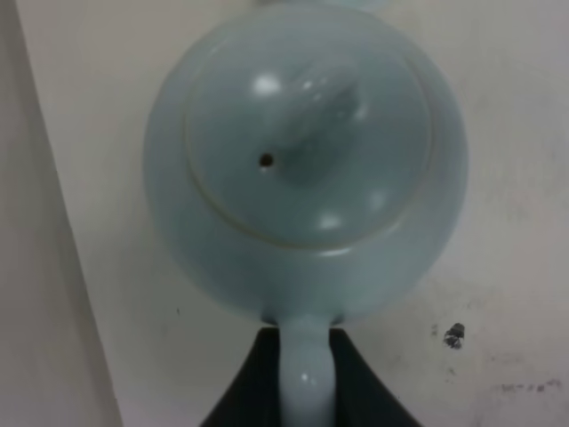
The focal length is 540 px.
**Question:** How far does the camera sit from the surface at column 39, row 275? Tell me briefly.
**Answer:** 327 millimetres, roughly.

**Question:** Along the viewing direction, how far away is the surface at column 95, row 345? Tell me briefly.
**Answer:** Estimated at 317 millimetres.

**Question:** Estimate, in the real 3D scene, the distance from the surface at column 172, row 309 to the surface at column 39, row 275. Tell me briefly.
**Answer:** 96 millimetres

**Question:** distance from the surface at column 545, row 265 to the surface at column 95, row 345? Tell me briefly.
**Answer:** About 244 millimetres apart.

